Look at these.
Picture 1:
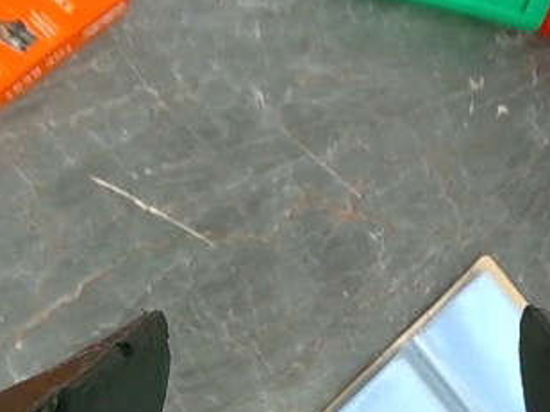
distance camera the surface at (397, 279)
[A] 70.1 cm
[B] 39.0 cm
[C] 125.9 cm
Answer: B
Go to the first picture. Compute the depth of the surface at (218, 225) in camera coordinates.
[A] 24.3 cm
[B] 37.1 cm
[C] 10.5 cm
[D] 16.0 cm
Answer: B
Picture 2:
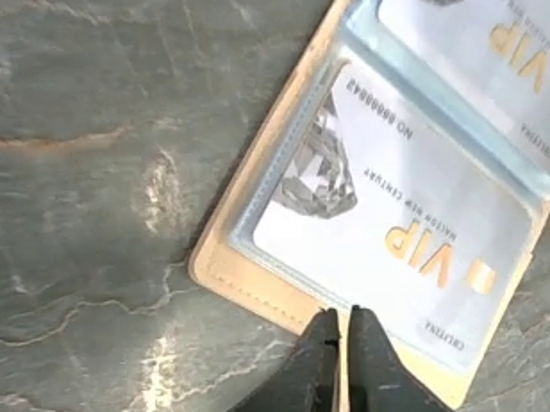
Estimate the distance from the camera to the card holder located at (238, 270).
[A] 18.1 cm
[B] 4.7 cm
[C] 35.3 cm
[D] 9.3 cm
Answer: A
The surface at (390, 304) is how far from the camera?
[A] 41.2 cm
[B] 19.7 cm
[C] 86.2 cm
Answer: B
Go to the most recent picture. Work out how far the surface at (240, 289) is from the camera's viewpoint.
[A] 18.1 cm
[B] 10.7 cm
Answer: A
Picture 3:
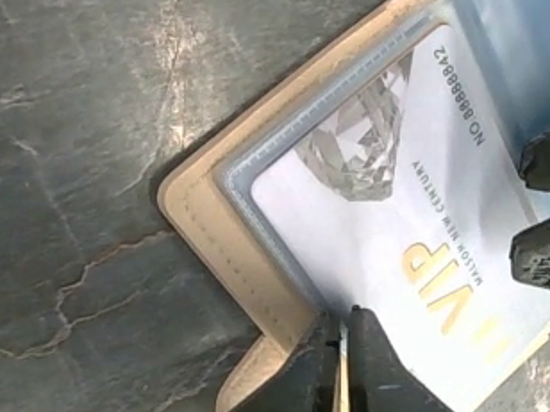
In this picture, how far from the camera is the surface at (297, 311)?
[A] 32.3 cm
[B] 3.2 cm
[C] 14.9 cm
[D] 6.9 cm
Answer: C
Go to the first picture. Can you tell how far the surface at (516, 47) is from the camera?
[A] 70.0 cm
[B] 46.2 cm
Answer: B
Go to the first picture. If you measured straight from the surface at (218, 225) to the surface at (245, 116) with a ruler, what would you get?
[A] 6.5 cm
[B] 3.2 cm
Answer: A
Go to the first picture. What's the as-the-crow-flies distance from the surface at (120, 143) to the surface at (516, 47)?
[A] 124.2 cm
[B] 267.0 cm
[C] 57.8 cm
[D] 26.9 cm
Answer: D
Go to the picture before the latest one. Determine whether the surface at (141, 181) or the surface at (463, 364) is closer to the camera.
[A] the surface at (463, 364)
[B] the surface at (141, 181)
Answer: B
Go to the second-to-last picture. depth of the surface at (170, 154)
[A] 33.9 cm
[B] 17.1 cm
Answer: B
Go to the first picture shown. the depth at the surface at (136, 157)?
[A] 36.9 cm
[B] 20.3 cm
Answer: A
